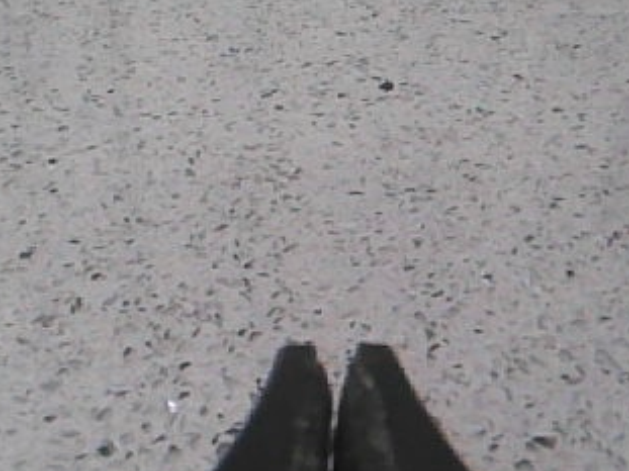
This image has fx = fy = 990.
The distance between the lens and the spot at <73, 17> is 29.1 cm.
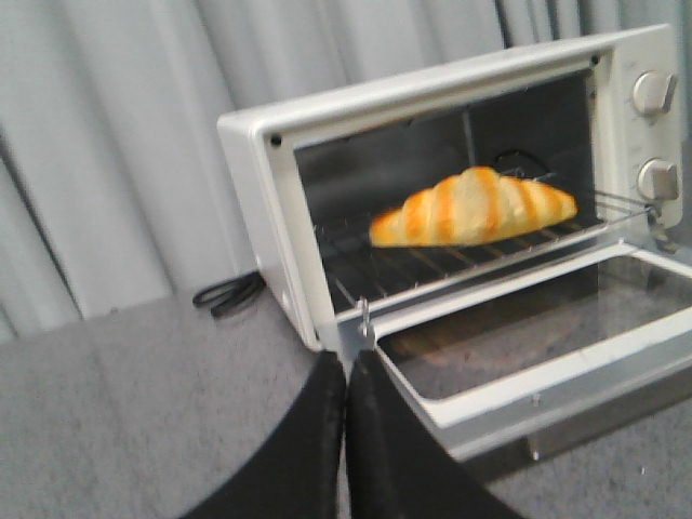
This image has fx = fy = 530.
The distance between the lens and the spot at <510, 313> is 44.0 cm.
